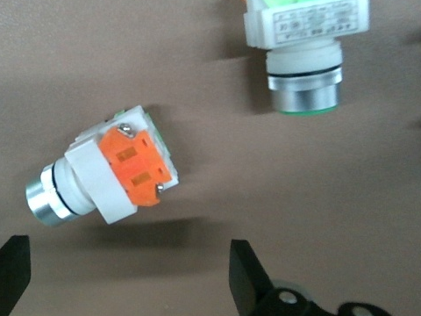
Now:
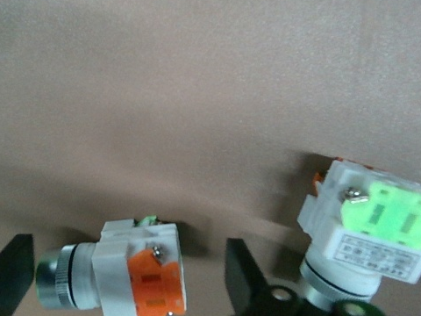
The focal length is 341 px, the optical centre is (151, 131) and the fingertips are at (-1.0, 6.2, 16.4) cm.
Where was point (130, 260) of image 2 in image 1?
[100, 143]
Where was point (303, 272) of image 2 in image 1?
[272, 86]
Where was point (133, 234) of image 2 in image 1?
[102, 127]
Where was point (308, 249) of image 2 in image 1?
[266, 63]
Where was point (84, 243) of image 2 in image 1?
[61, 158]
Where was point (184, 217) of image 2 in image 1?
[150, 99]
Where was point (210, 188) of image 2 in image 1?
[153, 56]
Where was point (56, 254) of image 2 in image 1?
[40, 177]
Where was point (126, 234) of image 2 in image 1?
[96, 131]
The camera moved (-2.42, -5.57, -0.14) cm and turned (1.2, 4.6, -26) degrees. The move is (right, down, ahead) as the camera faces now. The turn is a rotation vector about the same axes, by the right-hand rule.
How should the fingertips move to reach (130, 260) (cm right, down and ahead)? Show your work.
Same point in image 1: (100, 143)
Lens distortion: small
With the camera's turn undone = (100, 143) rotated by (-1.2, -4.6, 26) degrees = (71, 120)
Shift in y = 120 - 260 = -140 px
Pixels from centre = 120 - 131 = -11 px
Depth = (focal length * move down - pixels from centre * move ahead) / shift = (341 * (-5.57) - (-11) * (-0.14)) / (-140) = (-1899.37 - 1.54) / (-140) = -1900.91 / (-140) = 13.6 cm
Right of the camera = (x - centre x) * depth / focal length = (130 - 151) * 13.6 / 341 = -0.8 cm
Down from the camera = (y - centre y) * depth / focal length = (260 - 131) * 13.6 / 341 = 5.1 cm
From the fingertips = (right, down, depth) - fingertips = (-0.8, 5.1, 13.6) - (-1.0, 6.2, 16.4) = (0.2, -1.1, -2.8) cm
Would closing now pinch that exact spot? maybe
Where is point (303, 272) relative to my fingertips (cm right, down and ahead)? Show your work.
Same point in image 1: (272, 86)
Lens distortion: small
With the camera's turn undone = (272, 86) rotated by (-1.2, -4.6, 26) degrees = (248, 144)
Shift in y = 144 - 272 = -128 px
Pixels from centre = 144 - 131 = 13 px
Depth = (focal length * move down - pixels from centre * move ahead) / shift = (341 * (-5.57) - 13 * (-0.14)) / (-128) = (-1899.37 - (-1.82)) / (-128) = -1897.55 / (-128) = 14.8 cm
Right of the camera = (x - centre x) * depth / focal length = (303 - 151) * 14.8 / 341 = 6.6 cm
Down from the camera = (y - centre y) * depth / focal length = (272 - 131) * 14.8 / 341 = 6.1 cm
From the fingertips = (right, down, depth) - fingertips = (6.6, 6.1, 14.8) - (-1.0, 6.2, 16.4) = (7.6, -0.1, -1.6) cm
Would closing now pinch that exact spot? no
